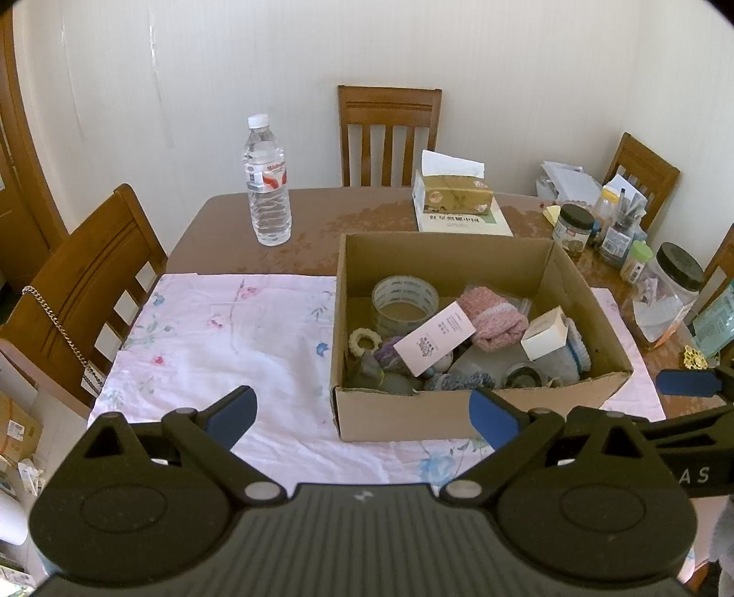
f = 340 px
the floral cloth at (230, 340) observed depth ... 410 mm.
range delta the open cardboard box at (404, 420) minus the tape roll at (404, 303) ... -176 mm.
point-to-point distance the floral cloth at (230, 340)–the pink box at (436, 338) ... 254 mm.
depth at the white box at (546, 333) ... 290 mm.
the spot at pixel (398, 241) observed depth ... 406 mm.
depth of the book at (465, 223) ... 577 mm.
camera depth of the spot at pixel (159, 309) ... 448 mm.
